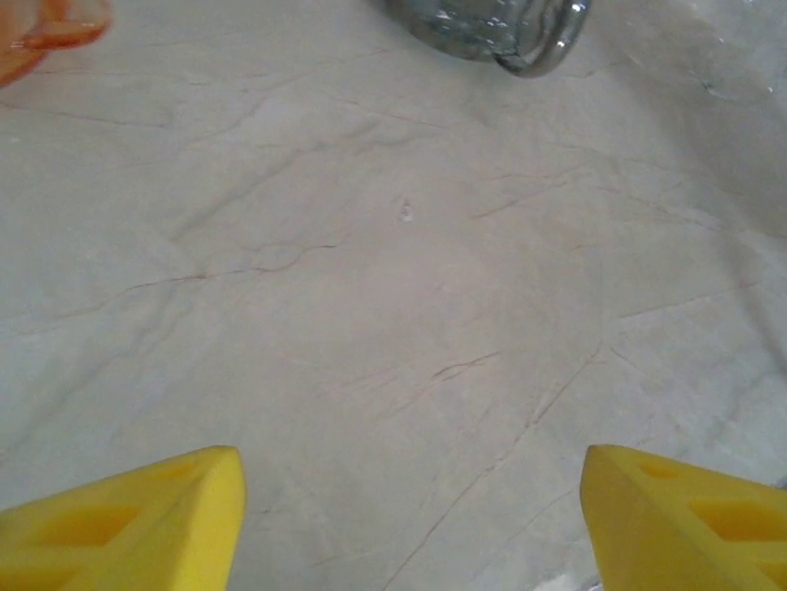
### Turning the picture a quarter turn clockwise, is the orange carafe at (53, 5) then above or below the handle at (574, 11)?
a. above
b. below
a. above

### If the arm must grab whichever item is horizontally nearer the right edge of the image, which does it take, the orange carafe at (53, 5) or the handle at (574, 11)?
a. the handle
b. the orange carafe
a. the handle

